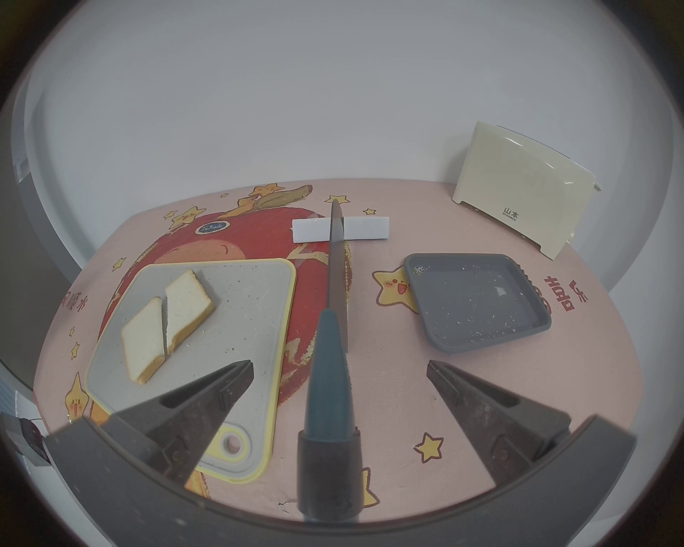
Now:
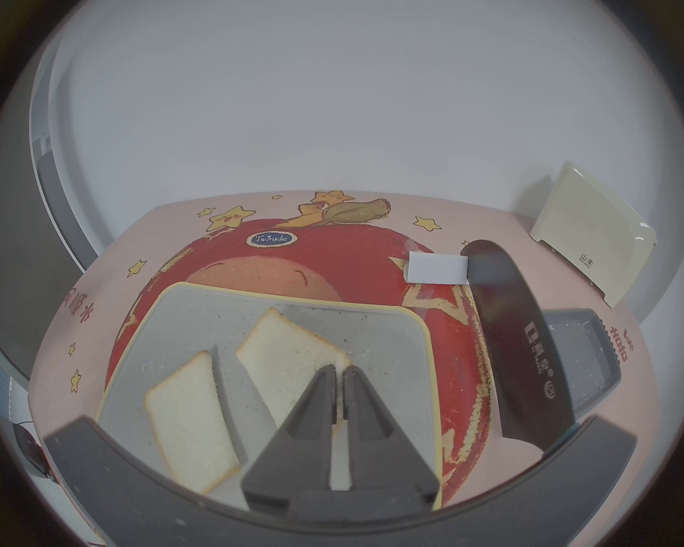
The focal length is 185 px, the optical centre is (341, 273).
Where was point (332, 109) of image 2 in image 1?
[258, 117]
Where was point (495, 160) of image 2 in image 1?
[412, 136]
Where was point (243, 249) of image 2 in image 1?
[192, 237]
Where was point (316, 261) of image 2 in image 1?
[237, 238]
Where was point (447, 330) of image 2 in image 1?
[315, 272]
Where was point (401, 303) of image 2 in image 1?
[285, 257]
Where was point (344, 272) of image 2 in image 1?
[253, 242]
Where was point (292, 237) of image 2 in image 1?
[226, 224]
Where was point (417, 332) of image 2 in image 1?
[288, 273]
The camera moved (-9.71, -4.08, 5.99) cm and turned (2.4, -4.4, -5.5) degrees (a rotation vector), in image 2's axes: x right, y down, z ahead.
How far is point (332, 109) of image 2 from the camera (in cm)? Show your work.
Match in image 1: (258, 117)
Lens distortion: too large to triangulate
Depth by eye ≈ 24.1 cm
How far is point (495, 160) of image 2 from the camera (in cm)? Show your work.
Match in image 1: (412, 136)
Lens distortion: too large to triangulate
Depth by eye ≈ 25.7 cm
